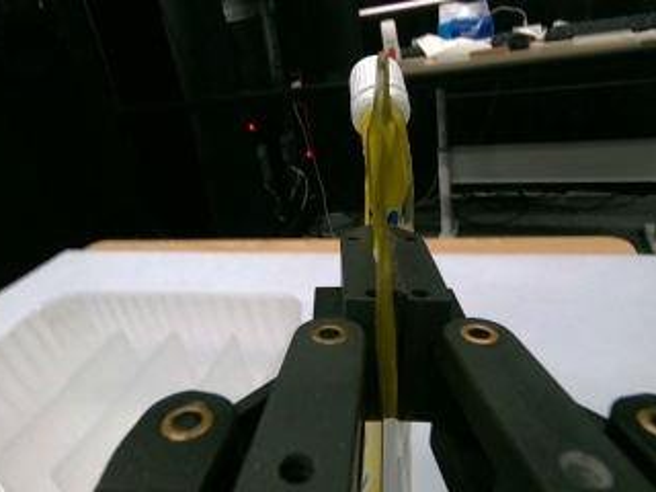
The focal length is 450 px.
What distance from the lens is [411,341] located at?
78mm

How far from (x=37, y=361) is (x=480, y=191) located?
205.8 centimetres

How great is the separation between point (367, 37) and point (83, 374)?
146.7 cm

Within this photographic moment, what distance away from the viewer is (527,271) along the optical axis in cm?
44.0

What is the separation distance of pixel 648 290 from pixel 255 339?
0.343 meters

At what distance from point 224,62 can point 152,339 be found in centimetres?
141.3

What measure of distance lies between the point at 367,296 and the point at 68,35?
1.557 metres

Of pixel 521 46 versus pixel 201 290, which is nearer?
pixel 201 290

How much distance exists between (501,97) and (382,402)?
178.1 centimetres

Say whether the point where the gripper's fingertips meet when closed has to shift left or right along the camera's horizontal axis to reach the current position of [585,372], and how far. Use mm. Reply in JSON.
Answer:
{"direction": "right", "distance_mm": 176}

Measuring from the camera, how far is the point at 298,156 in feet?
6.945

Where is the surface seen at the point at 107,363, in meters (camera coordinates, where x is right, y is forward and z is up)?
(-0.173, 0.353, -0.093)

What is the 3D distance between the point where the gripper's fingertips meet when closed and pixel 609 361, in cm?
29.8

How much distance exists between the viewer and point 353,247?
10.5 cm

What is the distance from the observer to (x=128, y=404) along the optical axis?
1.020ft

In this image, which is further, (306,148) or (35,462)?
(306,148)

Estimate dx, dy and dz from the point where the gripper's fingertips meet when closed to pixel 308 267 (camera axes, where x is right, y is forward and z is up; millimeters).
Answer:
(-34, 413, -19)

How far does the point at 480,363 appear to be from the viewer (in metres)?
0.063

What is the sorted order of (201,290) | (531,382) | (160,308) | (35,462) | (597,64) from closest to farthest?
(531,382)
(35,462)
(160,308)
(201,290)
(597,64)

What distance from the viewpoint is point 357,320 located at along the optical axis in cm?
8.2

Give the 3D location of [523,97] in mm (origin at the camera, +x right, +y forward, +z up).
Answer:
(722, 1616, 548)

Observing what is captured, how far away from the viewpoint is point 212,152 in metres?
1.590

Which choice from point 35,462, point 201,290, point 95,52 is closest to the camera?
point 35,462

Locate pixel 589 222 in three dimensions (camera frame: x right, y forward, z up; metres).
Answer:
(1.056, 1.763, 0.095)

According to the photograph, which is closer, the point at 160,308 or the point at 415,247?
the point at 415,247

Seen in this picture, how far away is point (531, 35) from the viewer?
119.6 centimetres

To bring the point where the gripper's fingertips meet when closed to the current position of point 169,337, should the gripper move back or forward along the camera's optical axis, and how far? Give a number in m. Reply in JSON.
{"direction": "forward", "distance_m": 0.236}
